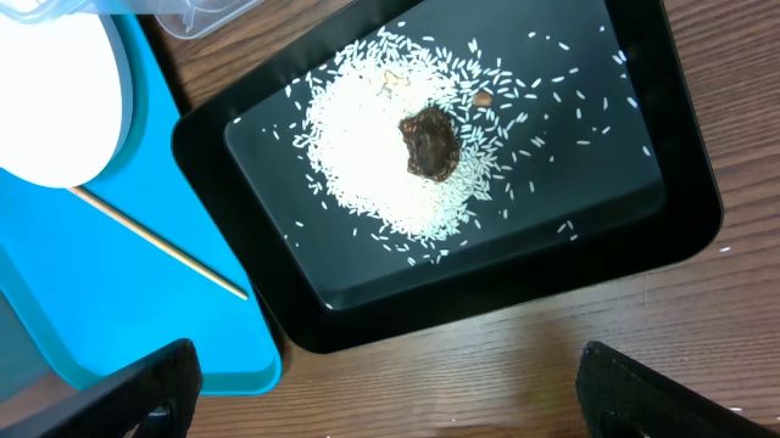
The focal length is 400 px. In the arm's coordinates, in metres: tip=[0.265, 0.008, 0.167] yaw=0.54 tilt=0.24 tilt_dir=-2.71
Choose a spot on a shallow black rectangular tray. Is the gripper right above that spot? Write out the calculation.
Shallow black rectangular tray: at (648, 226)
Spot straight below the gripper: (452, 170)
Offset right in the picture ≈ 0.117 m
Offset up in the picture ≈ -0.027 m
Picture right, in the arm's axes = (cos(yaw), sin(yaw)) = (cos(0.54), sin(0.54)) = (0.858, 0.514)
Picture up, in the arm's axes = (-sin(yaw), cos(yaw)) = (-0.514, 0.858)
Move = offset right * picture right + offset up * picture up = 0.117 * (0.858, 0.514) + (-0.027) * (-0.514, 0.858) = (0.114, 0.037) m
Goal = tip + move = (0.265, 0.008) + (0.114, 0.037) = (0.379, 0.045) m
Distance to move = sqrt(0.114^2 + 0.037^2) = 0.120 m
Lined up (within 0.02 m)? 0.120 >= 0.02, so no
